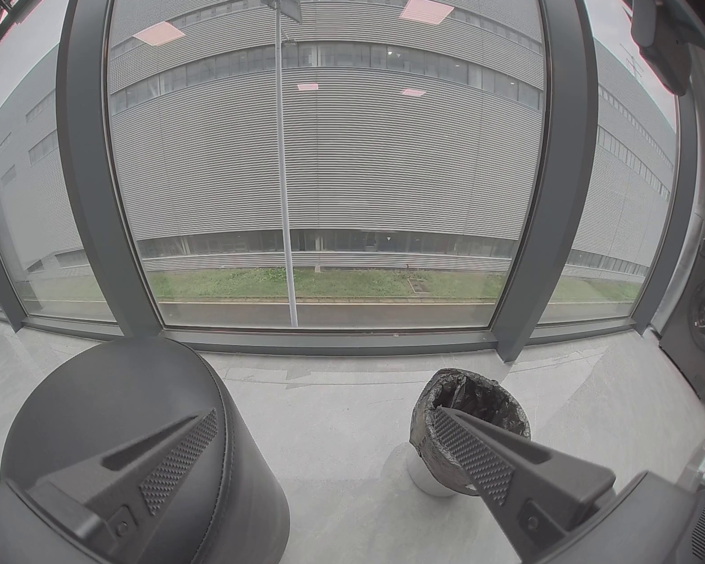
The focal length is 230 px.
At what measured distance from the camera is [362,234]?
711mm

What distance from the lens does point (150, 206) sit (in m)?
0.58

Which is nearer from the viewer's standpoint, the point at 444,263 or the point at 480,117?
the point at 480,117

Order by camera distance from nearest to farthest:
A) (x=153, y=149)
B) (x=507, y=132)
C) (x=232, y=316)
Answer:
(x=153, y=149)
(x=507, y=132)
(x=232, y=316)

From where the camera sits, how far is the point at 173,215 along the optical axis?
607 mm

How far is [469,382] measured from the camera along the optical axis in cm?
44.9

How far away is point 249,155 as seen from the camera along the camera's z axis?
0.57 m

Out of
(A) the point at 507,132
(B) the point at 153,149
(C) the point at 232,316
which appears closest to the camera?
(B) the point at 153,149

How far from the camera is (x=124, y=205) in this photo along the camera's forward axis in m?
0.55

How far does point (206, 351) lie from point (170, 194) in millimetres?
591

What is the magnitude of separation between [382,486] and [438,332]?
2.000 feet

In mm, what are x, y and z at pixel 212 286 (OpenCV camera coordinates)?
(-499, 10, 739)

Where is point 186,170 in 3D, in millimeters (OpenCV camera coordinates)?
(-485, -348, 552)

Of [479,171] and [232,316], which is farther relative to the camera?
[232,316]

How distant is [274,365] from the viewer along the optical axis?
2.462 ft

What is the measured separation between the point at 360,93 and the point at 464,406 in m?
0.81

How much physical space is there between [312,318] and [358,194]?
0.46 metres

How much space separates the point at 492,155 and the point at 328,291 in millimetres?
691

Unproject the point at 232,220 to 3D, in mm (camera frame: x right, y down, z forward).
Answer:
(-365, -196, 644)

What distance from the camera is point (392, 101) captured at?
53.8 centimetres

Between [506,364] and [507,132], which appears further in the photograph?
[506,364]

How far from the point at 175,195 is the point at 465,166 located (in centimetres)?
89.4

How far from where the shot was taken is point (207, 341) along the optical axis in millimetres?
758
